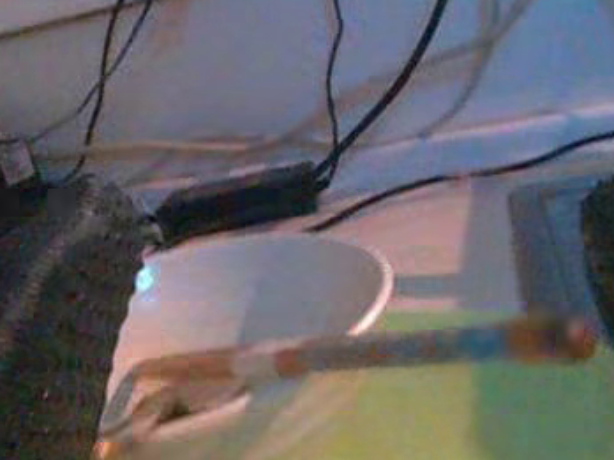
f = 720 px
Question: Give me the range from the camera to the surface at (464, 41). Tell me briefly.
Answer: Somewhere near 541mm.

Question: Measure how far the surface at (464, 41) and the surface at (205, 154) are from each other. Answer in a sentence.
Answer: The distance is about 242mm.

Question: Are the camera and the surface at (41, 13) separated by more than 1000mm? Yes or no?
Answer: No.

Question: Say whether the surface at (134, 439) is located less than 320mm from the camera that shot this. Yes or no?
Answer: Yes.

Question: How far is the surface at (267, 393) from me, looking through this camera? Answer in a sentence.
Answer: The depth is 176mm.

Question: Tell me the distance from the viewpoint to the surface at (13, 427). Tell me briefly.
Answer: Maybe 67mm.

Question: Compute the depth of the surface at (53, 291) in camera coordinates. Answer in a sentence.
Answer: It's roughly 75mm from the lens.

Question: Is distance camera to the surface at (205, 154) smaller than 500mm? Yes or no?
Answer: No.

